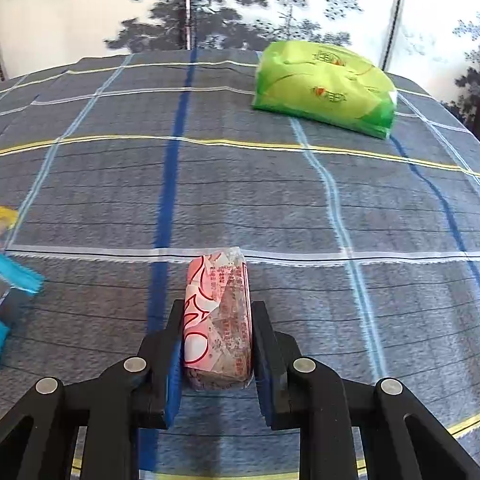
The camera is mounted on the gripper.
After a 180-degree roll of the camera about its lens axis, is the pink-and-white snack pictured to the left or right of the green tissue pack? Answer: right
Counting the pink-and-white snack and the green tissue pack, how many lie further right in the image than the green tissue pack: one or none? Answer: none
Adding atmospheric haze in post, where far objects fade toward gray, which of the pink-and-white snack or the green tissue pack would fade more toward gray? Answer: the green tissue pack
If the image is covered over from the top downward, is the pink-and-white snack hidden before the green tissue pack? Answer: no
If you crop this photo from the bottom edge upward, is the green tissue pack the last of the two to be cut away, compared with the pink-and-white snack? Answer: yes
